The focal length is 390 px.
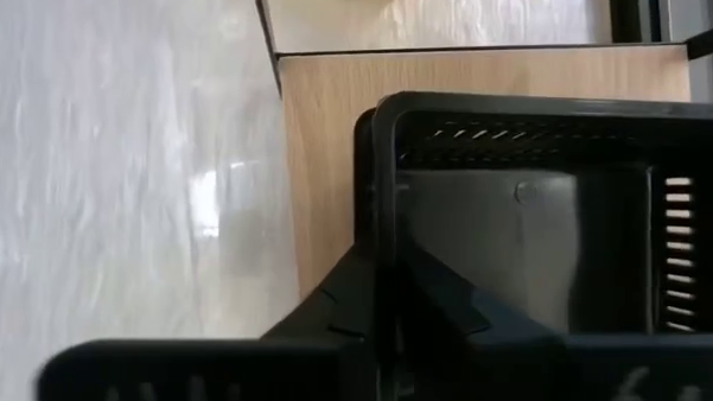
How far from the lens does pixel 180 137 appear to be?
0.210 metres

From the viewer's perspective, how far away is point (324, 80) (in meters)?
0.178

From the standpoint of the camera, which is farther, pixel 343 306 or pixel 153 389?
pixel 343 306

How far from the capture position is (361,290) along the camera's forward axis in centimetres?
7.4

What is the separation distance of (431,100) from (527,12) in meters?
0.180

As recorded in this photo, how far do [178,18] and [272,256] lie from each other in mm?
141

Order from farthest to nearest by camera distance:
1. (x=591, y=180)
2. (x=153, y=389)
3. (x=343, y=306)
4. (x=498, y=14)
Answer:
(x=498, y=14) > (x=591, y=180) > (x=343, y=306) > (x=153, y=389)

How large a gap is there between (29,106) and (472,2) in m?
0.253

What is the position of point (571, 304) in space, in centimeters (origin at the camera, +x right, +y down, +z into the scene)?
(9.6, 4.6, 17.1)

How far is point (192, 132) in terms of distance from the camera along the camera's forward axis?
0.690 feet

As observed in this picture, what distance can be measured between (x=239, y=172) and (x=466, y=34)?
0.155 meters

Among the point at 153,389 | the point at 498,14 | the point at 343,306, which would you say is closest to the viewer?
the point at 153,389

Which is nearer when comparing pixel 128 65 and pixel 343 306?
pixel 343 306

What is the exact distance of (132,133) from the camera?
0.678 feet

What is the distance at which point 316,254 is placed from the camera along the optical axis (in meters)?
0.175

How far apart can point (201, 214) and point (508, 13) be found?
21.6cm

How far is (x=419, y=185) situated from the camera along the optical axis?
15.9cm

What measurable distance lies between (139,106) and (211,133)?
41 mm

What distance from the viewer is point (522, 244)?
0.166 m

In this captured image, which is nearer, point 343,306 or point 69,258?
point 343,306

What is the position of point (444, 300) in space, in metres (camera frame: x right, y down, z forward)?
(0.016, 0.018, 0.070)

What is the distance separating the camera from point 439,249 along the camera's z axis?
15.6 cm

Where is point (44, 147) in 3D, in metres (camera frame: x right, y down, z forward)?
(-0.164, -0.028, 0.201)
